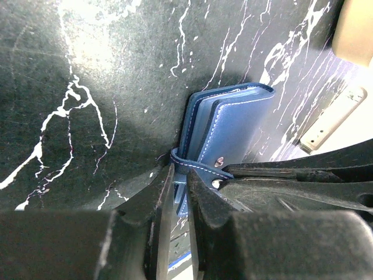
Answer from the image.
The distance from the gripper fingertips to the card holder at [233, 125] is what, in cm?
The gap is 4.5 centimetres.

